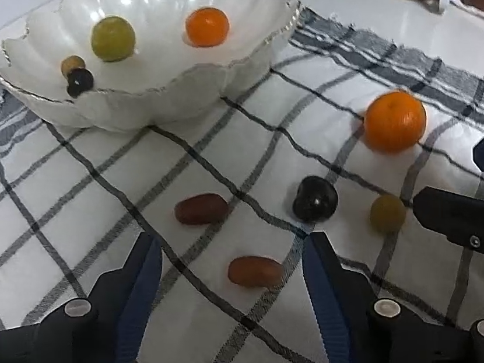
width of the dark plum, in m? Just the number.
0.026

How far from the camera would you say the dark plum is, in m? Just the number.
0.200

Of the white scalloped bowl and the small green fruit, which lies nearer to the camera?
small green fruit

